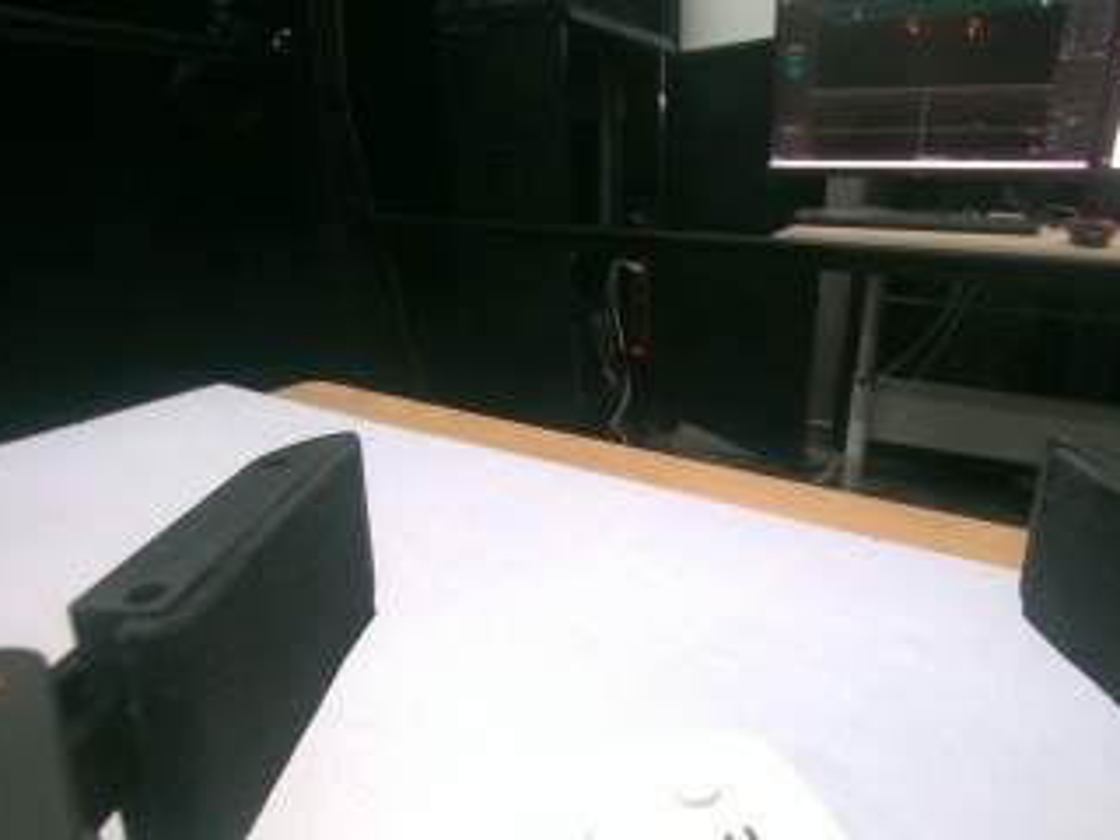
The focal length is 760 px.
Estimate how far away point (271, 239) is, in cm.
140.0
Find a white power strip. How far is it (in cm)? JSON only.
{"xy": [712, 789], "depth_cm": 22.8}
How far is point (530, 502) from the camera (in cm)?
49.7
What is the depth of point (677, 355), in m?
2.45
